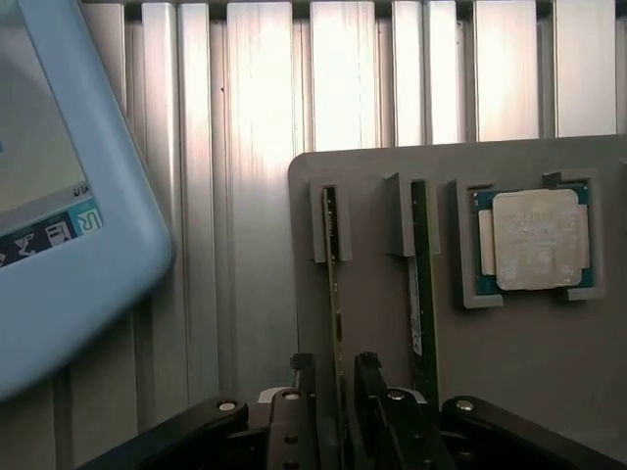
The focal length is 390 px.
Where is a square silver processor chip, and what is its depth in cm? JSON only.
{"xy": [539, 230], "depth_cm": 16.7}
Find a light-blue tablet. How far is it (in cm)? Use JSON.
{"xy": [85, 242], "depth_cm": 14.4}
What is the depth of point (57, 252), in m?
0.14
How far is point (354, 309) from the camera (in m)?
0.18
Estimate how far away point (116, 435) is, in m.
0.18
